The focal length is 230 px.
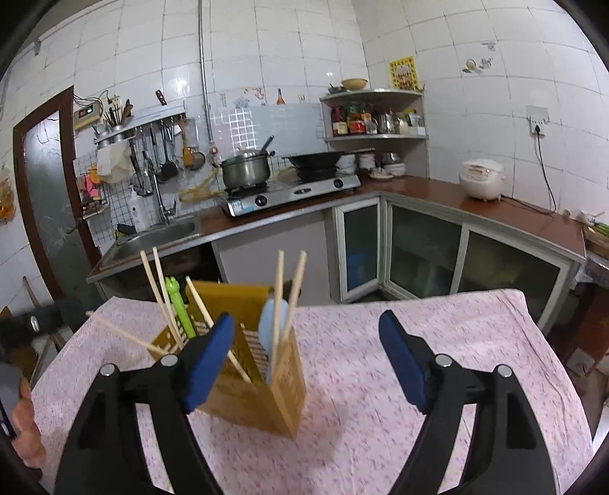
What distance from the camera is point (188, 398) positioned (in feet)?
0.197

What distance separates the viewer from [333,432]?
215mm

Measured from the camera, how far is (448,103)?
43.30 inches

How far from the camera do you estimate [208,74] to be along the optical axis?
1.077 meters

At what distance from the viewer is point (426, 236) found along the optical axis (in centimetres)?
108.6

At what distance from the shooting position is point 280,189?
1074 mm

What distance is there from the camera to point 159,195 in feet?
3.598

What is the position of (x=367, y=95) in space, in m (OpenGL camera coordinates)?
(0.428, 1.067, -1.318)

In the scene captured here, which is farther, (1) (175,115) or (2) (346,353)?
(1) (175,115)

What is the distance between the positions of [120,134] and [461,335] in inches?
64.86

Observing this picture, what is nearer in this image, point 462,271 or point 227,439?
point 227,439

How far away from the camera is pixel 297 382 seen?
0.231 metres

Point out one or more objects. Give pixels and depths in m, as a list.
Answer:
- rice cooker [481,178]: 0.844 m
- holder [263,396]: 0.169 m

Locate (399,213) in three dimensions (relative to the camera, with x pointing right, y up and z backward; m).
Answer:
(0.516, 0.198, -1.199)

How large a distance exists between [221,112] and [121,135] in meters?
0.640

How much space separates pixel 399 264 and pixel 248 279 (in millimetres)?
875

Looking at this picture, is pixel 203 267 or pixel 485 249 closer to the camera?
pixel 485 249

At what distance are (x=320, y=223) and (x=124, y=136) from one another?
1265mm
